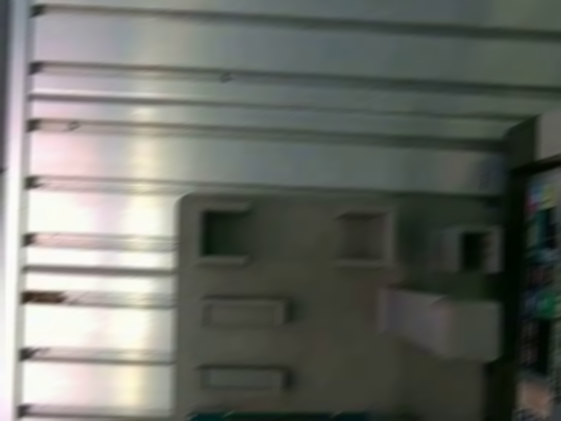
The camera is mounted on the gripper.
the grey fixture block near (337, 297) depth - 16.5 inches
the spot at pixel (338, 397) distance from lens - 16.3 inches
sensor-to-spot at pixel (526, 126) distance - 16.0 inches
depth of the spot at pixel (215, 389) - 15.6 inches
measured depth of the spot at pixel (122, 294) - 16.3 inches
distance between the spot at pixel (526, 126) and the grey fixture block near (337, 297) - 6.5 inches
